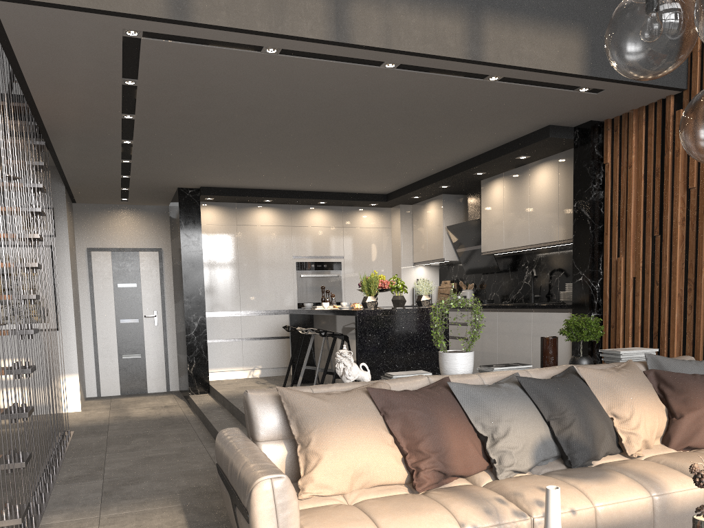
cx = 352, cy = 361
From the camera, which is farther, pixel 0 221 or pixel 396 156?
pixel 396 156

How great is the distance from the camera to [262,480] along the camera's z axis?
2118 millimetres

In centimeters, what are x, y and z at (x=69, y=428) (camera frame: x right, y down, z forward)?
(-292, 69, 621)

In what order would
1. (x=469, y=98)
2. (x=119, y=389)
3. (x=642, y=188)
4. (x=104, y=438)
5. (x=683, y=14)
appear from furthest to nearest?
1. (x=119, y=389)
2. (x=104, y=438)
3. (x=642, y=188)
4. (x=469, y=98)
5. (x=683, y=14)

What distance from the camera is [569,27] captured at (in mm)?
3835

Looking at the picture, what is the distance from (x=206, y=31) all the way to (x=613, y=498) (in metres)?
3.03

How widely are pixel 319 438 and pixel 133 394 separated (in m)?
6.59

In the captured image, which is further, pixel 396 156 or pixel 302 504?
pixel 396 156

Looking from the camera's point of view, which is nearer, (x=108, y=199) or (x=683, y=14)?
(x=683, y=14)

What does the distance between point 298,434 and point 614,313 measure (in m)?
3.37

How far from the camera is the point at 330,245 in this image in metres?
8.32

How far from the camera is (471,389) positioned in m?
3.01

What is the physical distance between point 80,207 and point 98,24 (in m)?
5.66

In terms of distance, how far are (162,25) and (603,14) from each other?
2.80 meters

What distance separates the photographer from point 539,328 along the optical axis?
5713 mm

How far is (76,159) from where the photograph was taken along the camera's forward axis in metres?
5.73

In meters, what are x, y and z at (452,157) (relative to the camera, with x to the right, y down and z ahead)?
(1.01, -2.06, 6.06)

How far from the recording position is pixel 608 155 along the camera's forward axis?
491 cm

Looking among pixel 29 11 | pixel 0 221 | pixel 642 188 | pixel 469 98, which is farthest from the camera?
pixel 642 188

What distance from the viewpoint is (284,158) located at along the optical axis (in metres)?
5.92

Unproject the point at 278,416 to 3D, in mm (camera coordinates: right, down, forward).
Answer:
(-351, 258, 2858)

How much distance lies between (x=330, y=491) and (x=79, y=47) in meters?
2.75

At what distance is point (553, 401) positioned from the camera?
310cm
